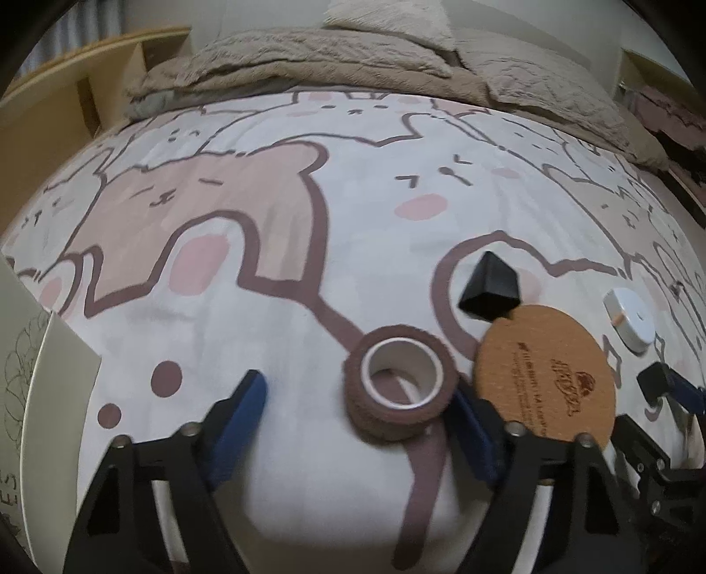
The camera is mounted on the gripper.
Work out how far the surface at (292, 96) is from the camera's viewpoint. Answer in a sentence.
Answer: From the viewpoint of this photo, the surface at (292, 96) is 41.1 centimeters away.
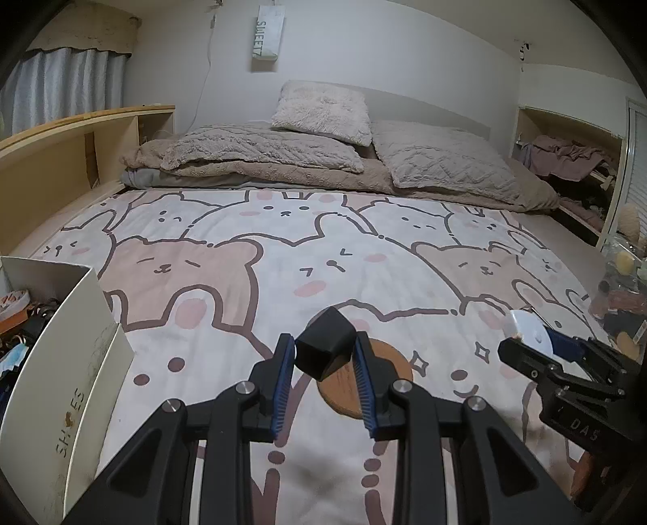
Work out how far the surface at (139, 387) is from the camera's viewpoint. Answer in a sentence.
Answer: From the viewpoint of this photo, the surface at (139, 387) is 18.2 centimeters away.
